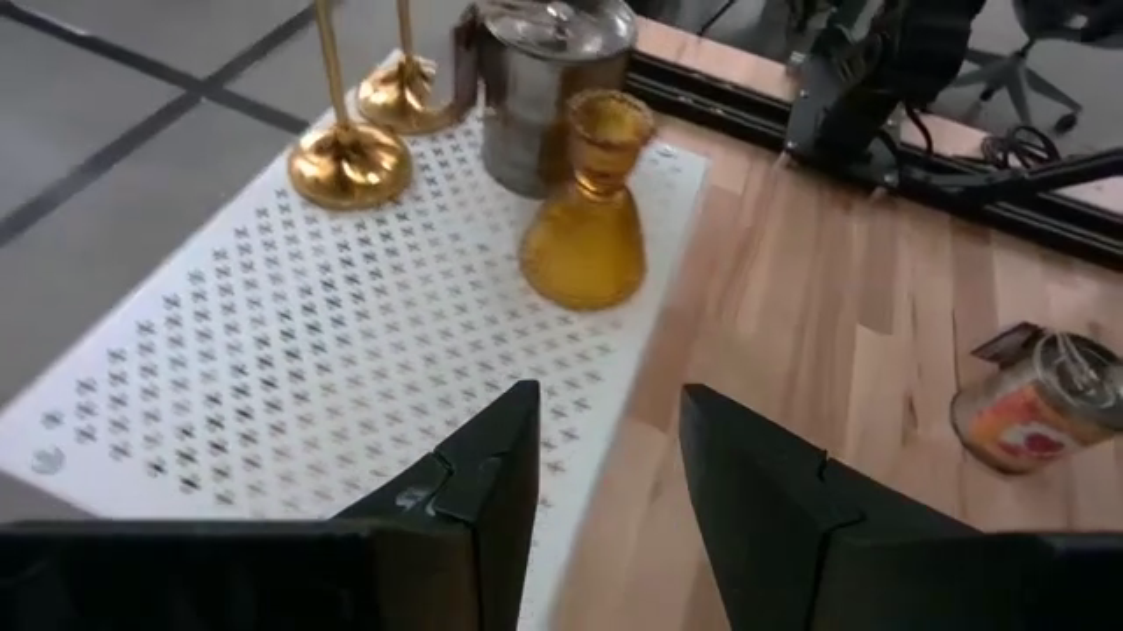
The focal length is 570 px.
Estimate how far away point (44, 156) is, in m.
1.632
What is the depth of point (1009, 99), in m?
2.511
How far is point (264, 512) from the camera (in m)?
0.219
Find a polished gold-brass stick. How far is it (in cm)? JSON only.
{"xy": [395, 90], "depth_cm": 34.7}
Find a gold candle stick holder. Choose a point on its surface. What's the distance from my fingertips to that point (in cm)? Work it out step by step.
Where the fingertips would meet: at (618, 419), depth ≈ 11.0 cm
Gold candle stick holder: at (583, 262), depth ≈ 27.9 cm
Forward = object depth − fingertip depth = 27.9 − 11.0 = 16.9 cm
Right of the fingertips ≈ -0.1 cm
Down from the fingertips ≈ -4.8 cm
Total distance = √(forward² + right² + down²) = √(16.9² + (-0.1)² + (-4.8)²) = 17.6 cm
